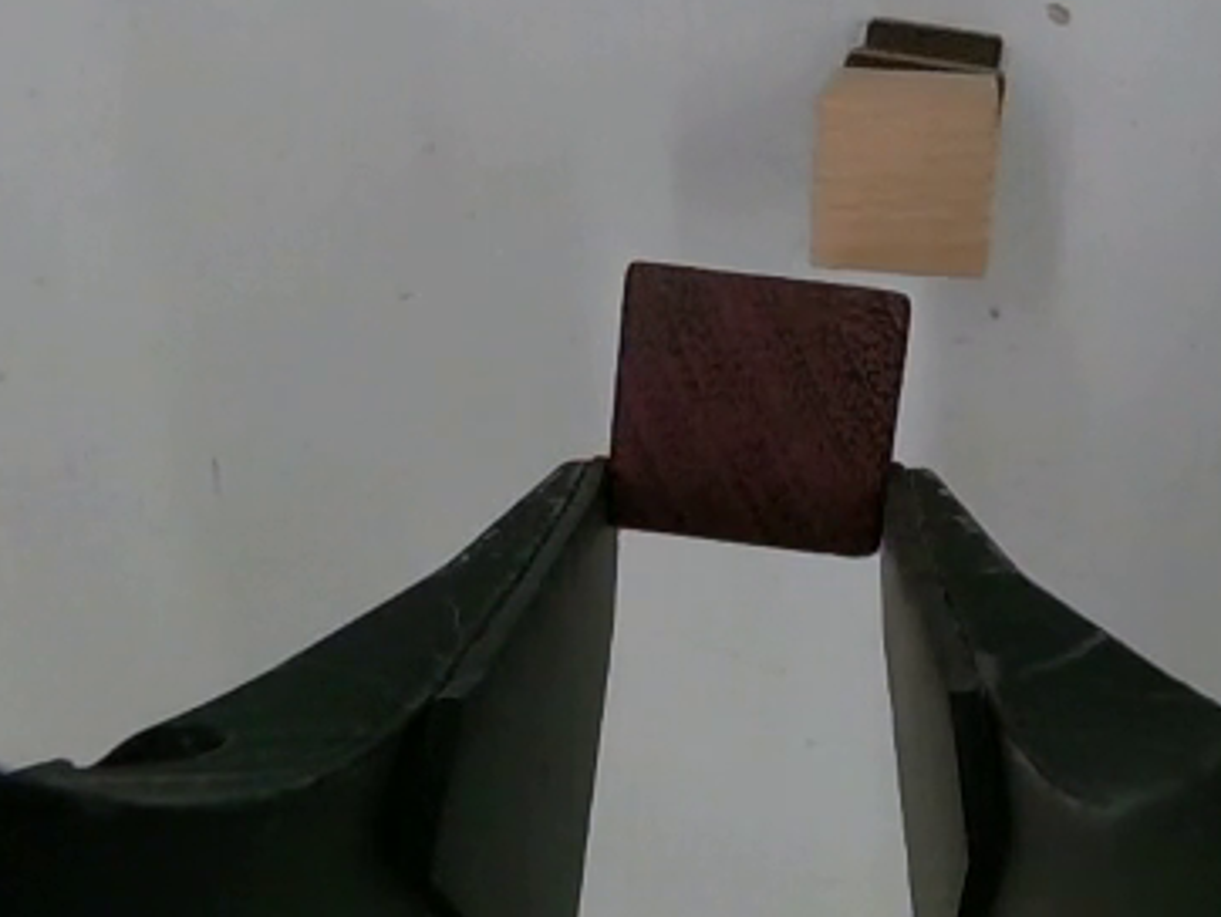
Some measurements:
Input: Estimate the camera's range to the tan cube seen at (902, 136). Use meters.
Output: 0.217m.
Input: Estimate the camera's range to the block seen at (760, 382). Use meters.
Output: 0.140m.
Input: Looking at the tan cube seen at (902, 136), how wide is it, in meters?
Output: 0.029m.
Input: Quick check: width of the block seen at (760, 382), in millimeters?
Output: 29mm.
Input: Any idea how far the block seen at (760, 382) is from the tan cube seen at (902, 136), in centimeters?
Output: 8.8cm.
